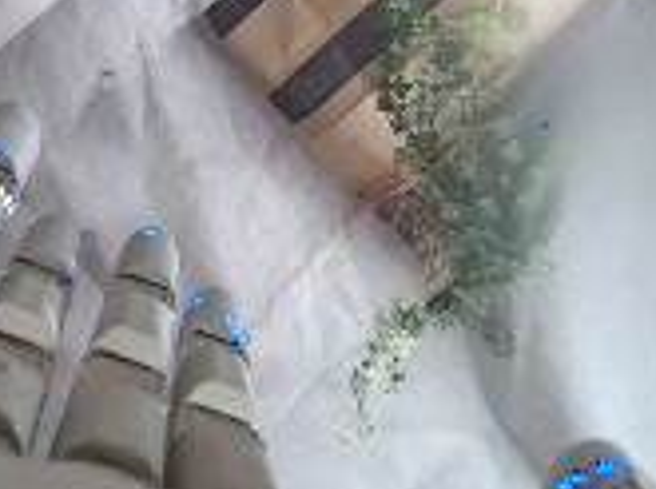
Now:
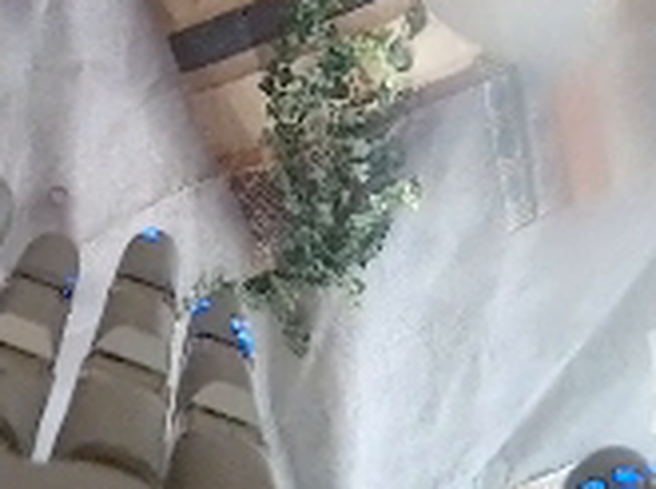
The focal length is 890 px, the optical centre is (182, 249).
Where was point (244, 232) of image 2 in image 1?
[409, 257]
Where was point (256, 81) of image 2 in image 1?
[371, 104]
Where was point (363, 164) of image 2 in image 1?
[512, 142]
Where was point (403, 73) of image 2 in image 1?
[524, 33]
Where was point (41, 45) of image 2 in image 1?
[150, 158]
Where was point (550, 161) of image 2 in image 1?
out of view
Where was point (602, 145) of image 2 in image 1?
out of view
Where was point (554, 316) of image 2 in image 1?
out of view
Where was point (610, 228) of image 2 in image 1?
out of view
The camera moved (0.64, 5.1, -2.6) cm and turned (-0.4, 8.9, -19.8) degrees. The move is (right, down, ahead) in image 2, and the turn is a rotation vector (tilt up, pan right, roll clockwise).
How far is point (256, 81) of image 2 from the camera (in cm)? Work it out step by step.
Same point in image 1: (371, 104)
Lens distortion: small, but non-square pixels can throw off triangulation
Estimated depth ≈ 66.6 cm
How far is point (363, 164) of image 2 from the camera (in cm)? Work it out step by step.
Same point in image 1: (512, 142)
Lens distortion: small, but non-square pixels can throw off triangulation
Estimated depth ≈ 67.8 cm
